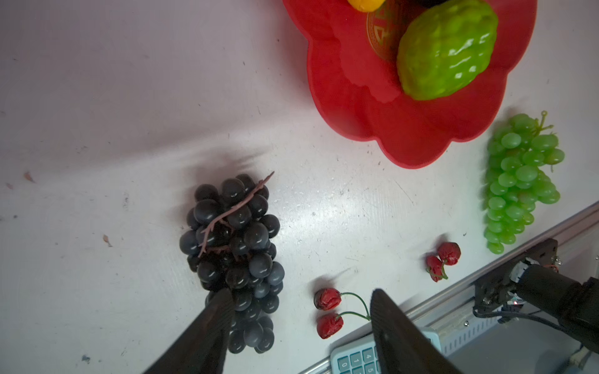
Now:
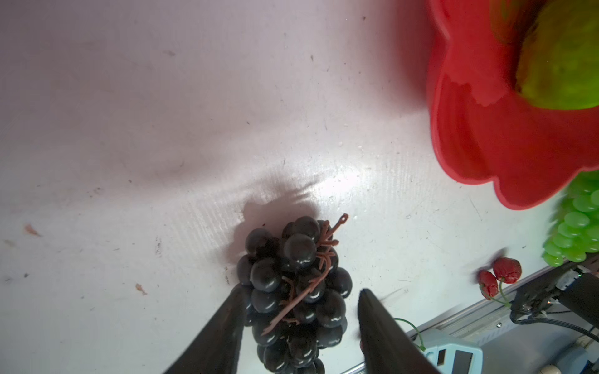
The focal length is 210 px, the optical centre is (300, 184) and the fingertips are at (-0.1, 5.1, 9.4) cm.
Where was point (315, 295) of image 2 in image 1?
[242, 221]
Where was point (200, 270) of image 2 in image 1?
[159, 226]
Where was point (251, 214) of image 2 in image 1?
[203, 178]
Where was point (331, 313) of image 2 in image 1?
[255, 236]
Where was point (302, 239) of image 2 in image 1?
[233, 179]
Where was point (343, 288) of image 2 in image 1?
[271, 226]
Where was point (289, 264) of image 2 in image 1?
[226, 203]
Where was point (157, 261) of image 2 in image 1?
[124, 214]
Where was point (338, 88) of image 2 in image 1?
[266, 84]
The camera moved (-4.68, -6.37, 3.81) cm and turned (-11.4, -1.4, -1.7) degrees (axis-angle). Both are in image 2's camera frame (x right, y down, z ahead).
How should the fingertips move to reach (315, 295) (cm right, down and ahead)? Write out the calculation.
Same point in image 1: (242, 221)
Lens distortion: small
With the camera's turn undone = (242, 221) rotated by (11.4, 1.4, 1.7) degrees = (248, 177)
Parallax in y = 177 - 295 = -118 px
Pixels from centre = 177 - 184 = -7 px
Depth = (focal length * move down - pixels from centre * move ahead) / parallax = (210 * (-6.37) - (-7) * 3.81) / (-118) = (-1337.7 - (-26.67)) / (-118) = -1311.03 / (-118) = 11.1 cm
Right of the camera ~ 0.8 cm
Down from the camera ~ 5.5 cm
From the fingertips = (right, down, depth) - fingertips = (0.8, 5.5, 11.1) - (-0.1, 5.1, 9.4) = (0.9, 0.4, 1.7) cm
Would closing now pinch that exact spot? maybe
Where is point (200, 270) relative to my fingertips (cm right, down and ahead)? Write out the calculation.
Same point in image 1: (159, 226)
Lens distortion: small
With the camera's turn undone = (159, 226) rotated by (11.4, 1.4, 1.7) degrees = (168, 179)
Parallax in y = 179 - 270 = -91 px
Pixels from centre = 179 - 184 = -5 px
Depth = (focal length * move down - pixels from centre * move ahead) / parallax = (210 * (-6.37) - (-5) * 3.81) / (-91) = (-1337.7 - (-19.05)) / (-91) = -1318.65 / (-91) = 14.5 cm
Right of the camera ~ -6.9 cm
Down from the camera ~ 5.6 cm
From the fingertips = (right, down, depth) - fingertips = (-6.9, 5.6, 14.5) - (-0.1, 5.1, 9.4) = (-6.8, 0.5, 5.1) cm
Would closing now pinch that exact spot? no
